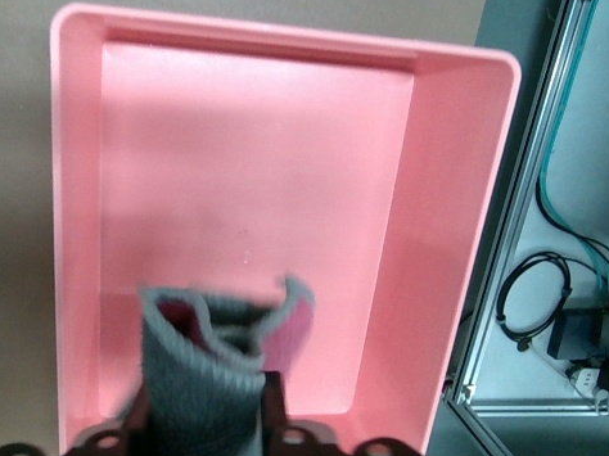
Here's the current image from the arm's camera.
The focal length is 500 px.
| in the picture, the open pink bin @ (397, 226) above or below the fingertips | above |
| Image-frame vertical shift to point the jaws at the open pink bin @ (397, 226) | up |
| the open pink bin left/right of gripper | right |
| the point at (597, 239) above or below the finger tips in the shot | above |
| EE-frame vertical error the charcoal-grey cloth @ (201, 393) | up 1.8 cm |
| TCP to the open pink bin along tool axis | 22.0 cm |
